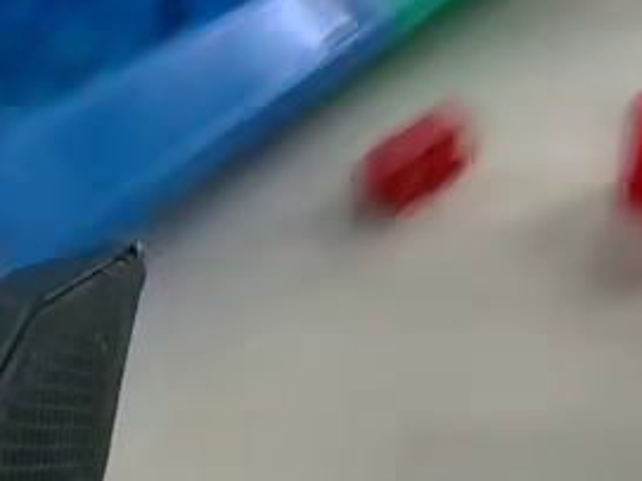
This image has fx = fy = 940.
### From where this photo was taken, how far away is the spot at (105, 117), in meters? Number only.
0.196

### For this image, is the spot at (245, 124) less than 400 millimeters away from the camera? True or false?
True

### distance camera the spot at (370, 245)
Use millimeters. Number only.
229

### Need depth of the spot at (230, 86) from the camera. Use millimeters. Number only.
216

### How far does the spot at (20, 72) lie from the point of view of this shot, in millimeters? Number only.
292

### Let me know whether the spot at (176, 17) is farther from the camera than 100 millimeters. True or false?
True

